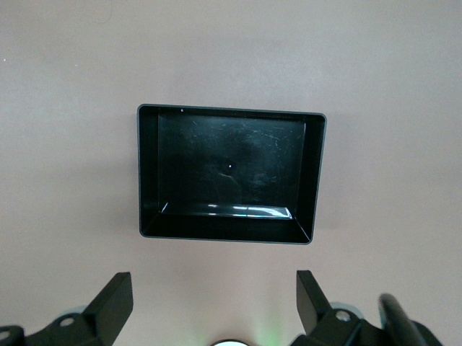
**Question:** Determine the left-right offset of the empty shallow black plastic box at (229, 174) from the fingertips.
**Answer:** Best guess: 0.7cm to the right.

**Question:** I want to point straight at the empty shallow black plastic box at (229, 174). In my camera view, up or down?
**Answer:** The answer is up.

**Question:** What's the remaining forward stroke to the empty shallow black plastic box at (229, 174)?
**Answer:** Something like 43.1cm.

